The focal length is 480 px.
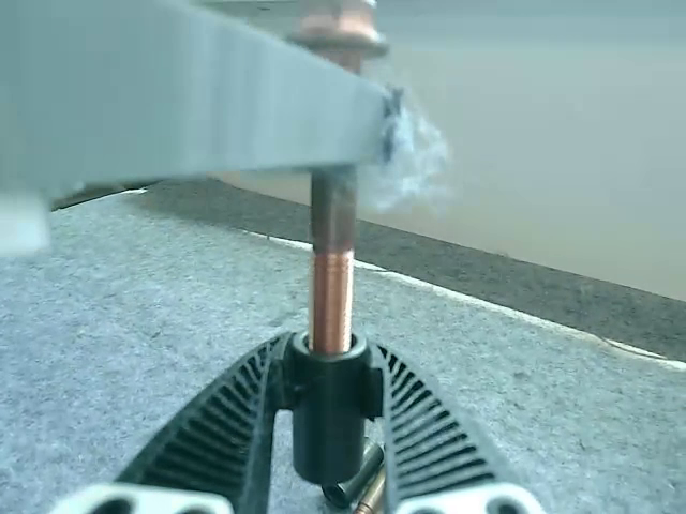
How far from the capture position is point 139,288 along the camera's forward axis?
44.9cm

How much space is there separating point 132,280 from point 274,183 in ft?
0.863

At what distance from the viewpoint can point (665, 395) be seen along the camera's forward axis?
1.040ft

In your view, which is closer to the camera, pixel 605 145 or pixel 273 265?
pixel 605 145

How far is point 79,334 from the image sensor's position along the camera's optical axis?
1.264ft

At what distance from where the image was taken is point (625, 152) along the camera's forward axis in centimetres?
40.9

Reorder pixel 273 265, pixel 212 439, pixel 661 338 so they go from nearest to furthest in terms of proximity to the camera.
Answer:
pixel 212 439
pixel 661 338
pixel 273 265

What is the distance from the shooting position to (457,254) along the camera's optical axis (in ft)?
1.663

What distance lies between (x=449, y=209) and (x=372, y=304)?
168 millimetres

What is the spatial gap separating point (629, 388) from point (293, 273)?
0.295 metres

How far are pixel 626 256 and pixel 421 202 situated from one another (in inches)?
8.25

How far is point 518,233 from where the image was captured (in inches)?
19.32

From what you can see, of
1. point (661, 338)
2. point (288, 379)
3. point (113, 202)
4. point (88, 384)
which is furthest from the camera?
point (113, 202)

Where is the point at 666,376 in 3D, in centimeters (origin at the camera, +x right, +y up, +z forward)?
(21.4, -8.2, 33.4)

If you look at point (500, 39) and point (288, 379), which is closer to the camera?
point (288, 379)

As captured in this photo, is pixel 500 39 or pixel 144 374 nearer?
pixel 144 374

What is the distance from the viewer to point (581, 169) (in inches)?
17.09

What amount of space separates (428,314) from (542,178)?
17.6 centimetres

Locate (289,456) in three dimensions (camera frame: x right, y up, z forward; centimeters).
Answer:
(-3.7, -11.3, 27.5)

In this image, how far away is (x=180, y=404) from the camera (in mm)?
314

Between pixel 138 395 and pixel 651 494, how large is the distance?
1.009 feet

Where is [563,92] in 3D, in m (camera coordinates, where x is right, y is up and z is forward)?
(0.180, 0.143, 0.420)

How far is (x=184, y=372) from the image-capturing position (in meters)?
0.342
